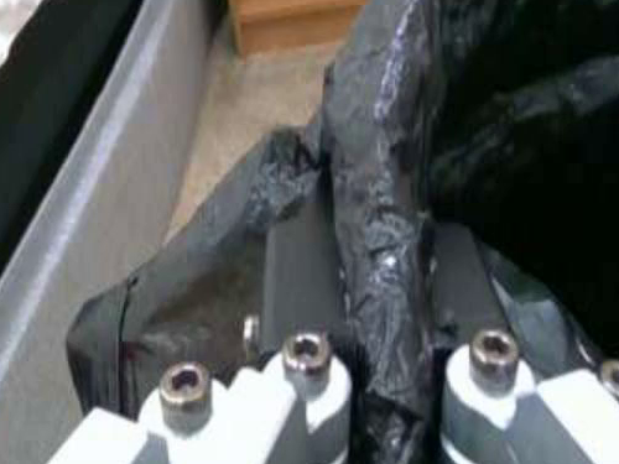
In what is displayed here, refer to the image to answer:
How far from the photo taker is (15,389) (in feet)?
1.720

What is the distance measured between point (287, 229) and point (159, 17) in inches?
33.41

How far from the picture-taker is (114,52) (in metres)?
0.842

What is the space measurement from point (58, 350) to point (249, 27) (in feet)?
2.280

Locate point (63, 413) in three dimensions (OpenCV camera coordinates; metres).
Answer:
(-0.240, 0.133, 0.591)

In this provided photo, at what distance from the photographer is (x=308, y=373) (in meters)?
0.094

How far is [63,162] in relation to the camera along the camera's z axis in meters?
0.705

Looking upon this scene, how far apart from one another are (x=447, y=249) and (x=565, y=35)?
71mm

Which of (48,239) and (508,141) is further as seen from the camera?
(48,239)

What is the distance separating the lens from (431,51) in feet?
0.432

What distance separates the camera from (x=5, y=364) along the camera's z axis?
51.7cm

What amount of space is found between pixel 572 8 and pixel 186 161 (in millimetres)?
852

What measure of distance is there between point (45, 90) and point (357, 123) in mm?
646

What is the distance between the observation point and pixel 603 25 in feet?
0.533

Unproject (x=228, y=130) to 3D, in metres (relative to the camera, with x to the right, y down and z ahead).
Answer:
(-0.137, -0.128, 1.020)

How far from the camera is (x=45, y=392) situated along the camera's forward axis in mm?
566

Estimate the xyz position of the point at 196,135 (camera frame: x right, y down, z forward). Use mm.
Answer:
(-191, -122, 1018)

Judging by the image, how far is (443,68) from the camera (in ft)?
0.456

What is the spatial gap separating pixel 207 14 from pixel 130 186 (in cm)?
45.5

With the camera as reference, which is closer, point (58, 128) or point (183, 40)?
point (58, 128)

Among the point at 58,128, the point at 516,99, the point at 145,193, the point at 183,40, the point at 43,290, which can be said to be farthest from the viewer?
the point at 183,40

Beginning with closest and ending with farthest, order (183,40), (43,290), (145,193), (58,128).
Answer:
(43,290) < (58,128) < (145,193) < (183,40)
